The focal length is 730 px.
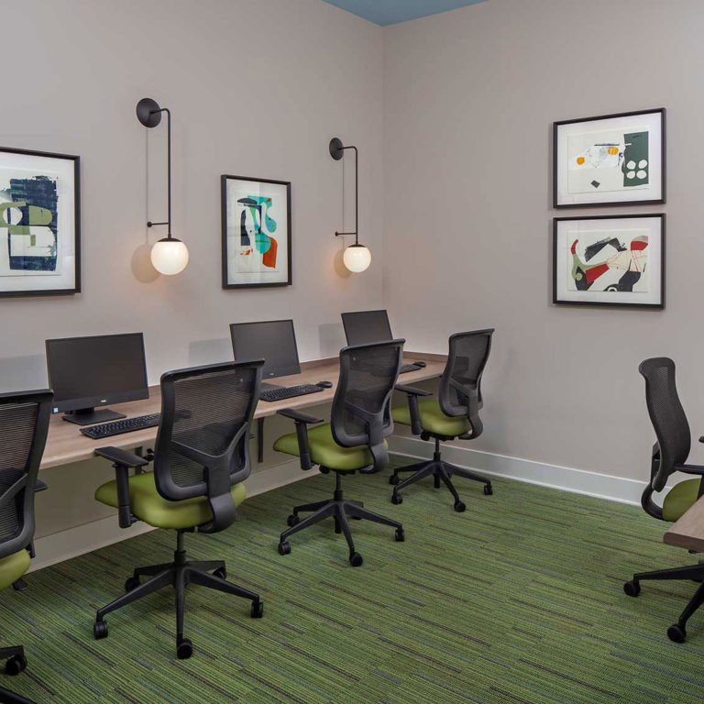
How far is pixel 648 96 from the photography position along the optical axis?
3145 millimetres

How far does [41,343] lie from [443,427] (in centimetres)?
172

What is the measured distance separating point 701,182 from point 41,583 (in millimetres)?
2983

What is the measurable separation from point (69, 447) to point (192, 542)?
839mm

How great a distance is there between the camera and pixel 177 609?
2107 millimetres

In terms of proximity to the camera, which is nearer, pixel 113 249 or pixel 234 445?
pixel 234 445

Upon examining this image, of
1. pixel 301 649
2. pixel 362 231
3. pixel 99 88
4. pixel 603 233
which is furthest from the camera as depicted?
pixel 362 231

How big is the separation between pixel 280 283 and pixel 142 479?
1.42 m

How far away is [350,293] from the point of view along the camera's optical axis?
3.92 meters

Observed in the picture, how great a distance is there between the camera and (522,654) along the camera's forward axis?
2047mm

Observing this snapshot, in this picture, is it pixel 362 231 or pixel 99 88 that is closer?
pixel 99 88

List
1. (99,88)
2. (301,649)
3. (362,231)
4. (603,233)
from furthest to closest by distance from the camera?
1. (362,231)
2. (603,233)
3. (99,88)
4. (301,649)

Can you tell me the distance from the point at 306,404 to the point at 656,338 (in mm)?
1581

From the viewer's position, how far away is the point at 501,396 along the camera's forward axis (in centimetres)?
371

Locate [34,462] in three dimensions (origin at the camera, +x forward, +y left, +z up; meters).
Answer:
(1.75, 0.77, -0.27)

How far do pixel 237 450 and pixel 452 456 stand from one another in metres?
1.87

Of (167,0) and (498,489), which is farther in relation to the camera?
(498,489)

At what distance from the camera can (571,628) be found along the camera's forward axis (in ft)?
7.20

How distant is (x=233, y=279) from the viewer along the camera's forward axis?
3254 millimetres

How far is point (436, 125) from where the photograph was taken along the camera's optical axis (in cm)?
384

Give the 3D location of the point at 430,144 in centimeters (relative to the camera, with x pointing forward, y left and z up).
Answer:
(387, -42, 111)

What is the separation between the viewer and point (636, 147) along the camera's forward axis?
3.18m

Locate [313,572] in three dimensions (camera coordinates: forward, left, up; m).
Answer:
(2.57, 0.14, -0.78)
